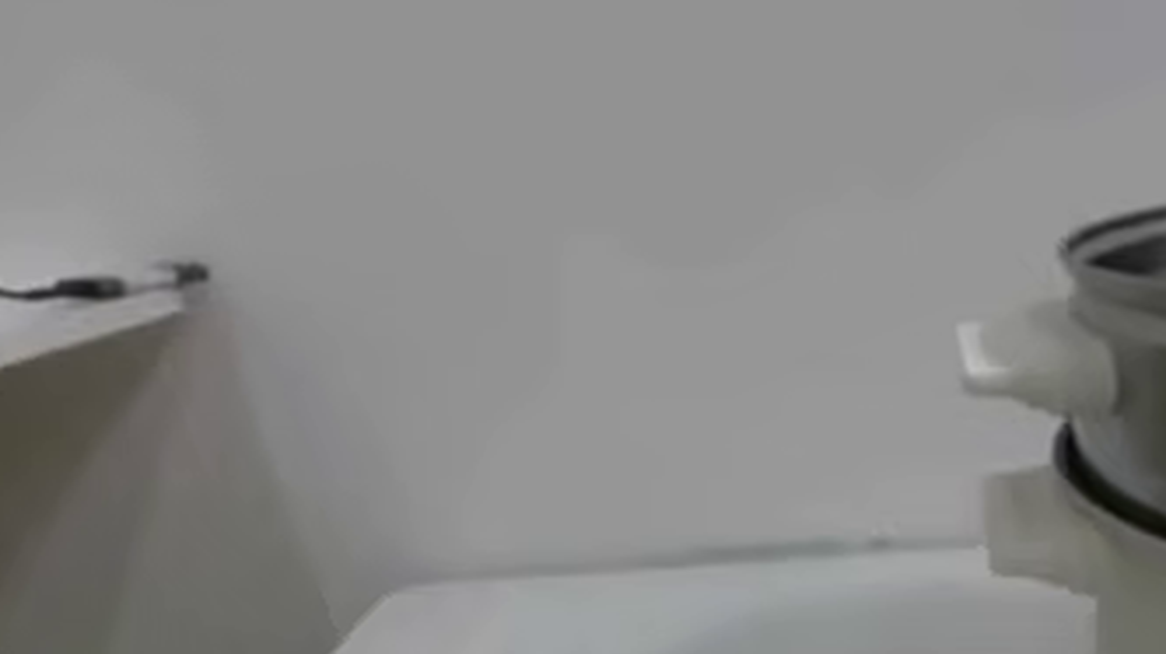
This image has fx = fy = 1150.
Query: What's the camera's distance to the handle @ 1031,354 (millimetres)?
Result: About 353 mm
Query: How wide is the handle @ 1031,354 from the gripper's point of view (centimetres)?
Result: About 4.8 cm
